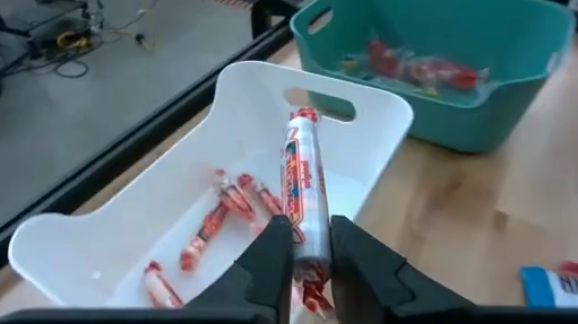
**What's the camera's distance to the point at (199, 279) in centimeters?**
22.2

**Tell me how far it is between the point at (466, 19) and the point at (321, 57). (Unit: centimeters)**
13.9

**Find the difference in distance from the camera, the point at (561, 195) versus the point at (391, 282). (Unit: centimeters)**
19.8

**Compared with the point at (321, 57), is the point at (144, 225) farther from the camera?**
No

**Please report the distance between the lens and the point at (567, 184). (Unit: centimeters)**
27.2

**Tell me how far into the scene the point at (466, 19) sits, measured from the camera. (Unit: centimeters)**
35.1

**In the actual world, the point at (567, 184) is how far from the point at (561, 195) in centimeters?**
1.4

